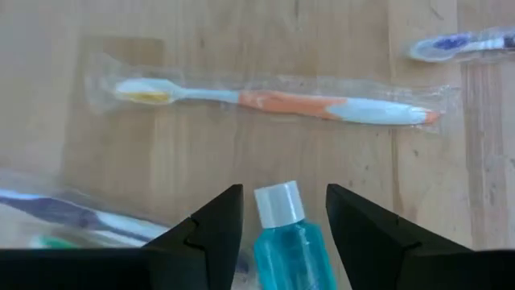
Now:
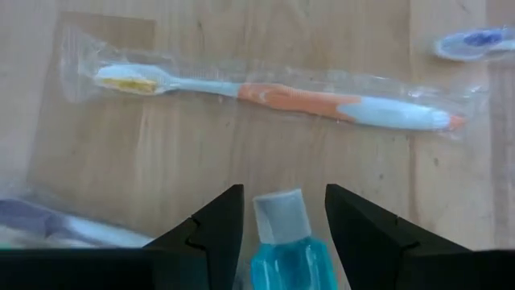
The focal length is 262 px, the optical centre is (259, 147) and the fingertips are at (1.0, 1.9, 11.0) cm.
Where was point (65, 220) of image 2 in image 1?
[96, 214]
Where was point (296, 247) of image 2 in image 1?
[293, 228]
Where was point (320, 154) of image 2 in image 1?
[312, 149]
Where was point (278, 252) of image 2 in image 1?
[277, 233]
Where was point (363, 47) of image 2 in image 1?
[347, 54]
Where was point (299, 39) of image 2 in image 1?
[290, 51]
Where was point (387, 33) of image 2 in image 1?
[368, 41]
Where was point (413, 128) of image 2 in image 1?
[394, 124]
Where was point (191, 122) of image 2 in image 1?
[197, 126]
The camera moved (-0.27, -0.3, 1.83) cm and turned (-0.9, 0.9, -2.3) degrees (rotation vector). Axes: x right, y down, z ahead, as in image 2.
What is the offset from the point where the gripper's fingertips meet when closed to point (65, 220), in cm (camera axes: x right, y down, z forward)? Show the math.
Match in image 1: (96, 214)
Lens distortion: small
With the camera's turn undone = (96, 214) rotated by (0.9, -0.9, 2.3) degrees = (88, 204)
Shift in x = 88 - 65 = 23 px
Pixels from centre = 88 - 259 = -171 px
Depth = (focal length × move right - pixels from centre × move ahead) / shift = (262 × (-0.27) - (-171) × 1.83) / 23 = (-70.74 - (-312.93)) / 23 = 242.19 / 23 = 10.5 cm
Right of the camera = (x - centre x) × depth / focal length = (65 - 259) × 10.5 / 262 = -7.8 cm
Down from the camera = (y - centre y) × depth / focal length = (220 - 147) × 10.5 / 262 = 2.9 cm
From the fingertips = (right, down, depth) - fingertips = (-7.8, 2.9, 10.5) - (1.0, 1.9, 11.0) = (-8.8, 1.0, -0.5) cm
Between the fingers? no
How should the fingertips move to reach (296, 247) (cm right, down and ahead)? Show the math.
Match in image 1: (293, 228)
Lens distortion: small
With the camera's turn undone = (293, 228) rotated by (0.9, -0.9, 2.3) degrees = (286, 225)
Shift in y = 225 - 247 = -22 px
Pixels from centre = 225 - 147 = 78 px
Depth = (focal length × move down - pixels from centre × move ahead) / shift = (262 × (-0.3) - 78 × 1.83) / (-22) = (-78.6 - 142.74) / (-22) = -221.34 / (-22) = 10.1 cm
Right of the camera = (x - centre x) × depth / focal length = (296 - 259) × 10.1 / 262 = 1.4 cm
Down from the camera = (y - centre y) × depth / focal length = (247 - 147) × 10.1 / 262 = 3.9 cm
From the fingertips = (right, down, depth) - fingertips = (1.4, 3.9, 10.1) - (1.0, 1.9, 11.0) = (0.4, 2.0, -0.9) cm
Between the fingers? maybe
